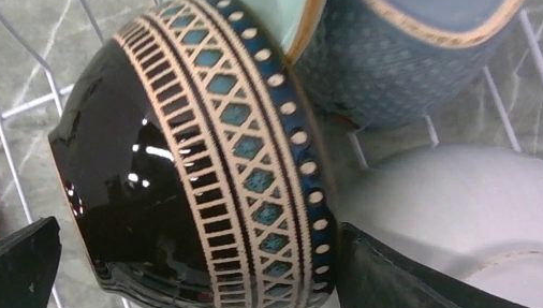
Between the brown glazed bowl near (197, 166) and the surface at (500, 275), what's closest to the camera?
brown glazed bowl near (197, 166)
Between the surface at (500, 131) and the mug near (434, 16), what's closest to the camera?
mug near (434, 16)
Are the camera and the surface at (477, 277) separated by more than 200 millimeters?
no
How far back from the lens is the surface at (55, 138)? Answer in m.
0.125
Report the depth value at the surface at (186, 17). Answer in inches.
4.7
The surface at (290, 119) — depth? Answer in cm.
11.1
